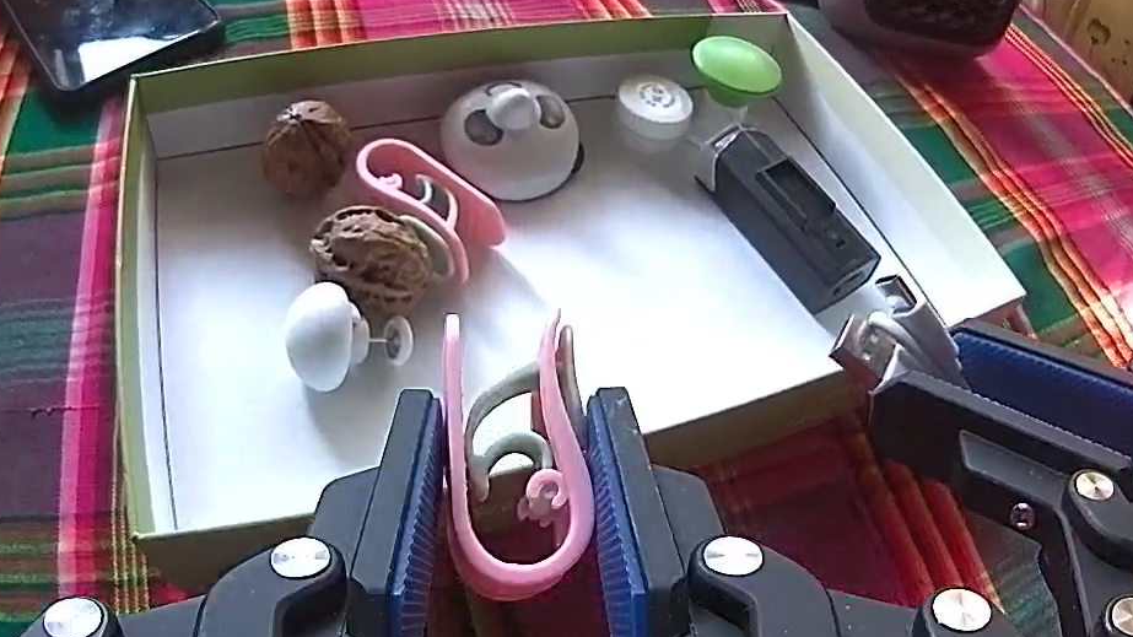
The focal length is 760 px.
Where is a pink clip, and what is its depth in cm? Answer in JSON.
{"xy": [405, 179], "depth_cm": 22.2}
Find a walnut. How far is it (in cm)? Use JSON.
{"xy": [303, 152], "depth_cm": 20.8}
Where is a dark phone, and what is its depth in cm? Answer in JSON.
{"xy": [92, 7], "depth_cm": 27.5}
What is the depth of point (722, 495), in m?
0.176
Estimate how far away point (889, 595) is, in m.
0.159
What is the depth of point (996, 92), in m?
0.334
